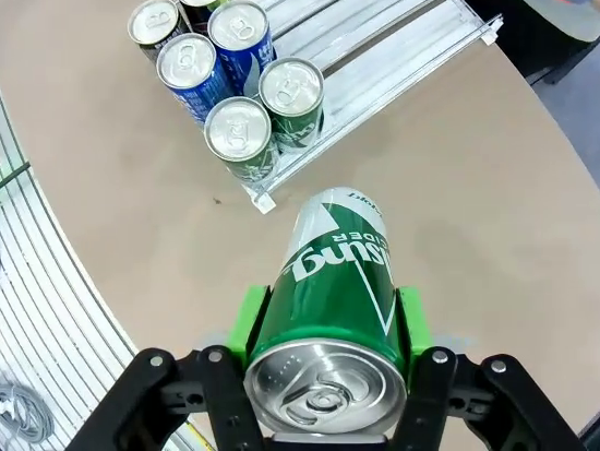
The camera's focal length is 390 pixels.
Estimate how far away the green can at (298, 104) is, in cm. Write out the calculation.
True size ≈ 4.5 cm
Opposite edges: (264, 104), (322, 104)
Apparent size = 322 − 264 = 58 px
Depth = focal length × true size ÷ apparent size = 390 × 4.5 ÷ 58 = 30.3 cm
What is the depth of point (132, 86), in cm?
43.8
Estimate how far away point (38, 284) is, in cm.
52.9
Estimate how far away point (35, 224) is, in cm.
53.8
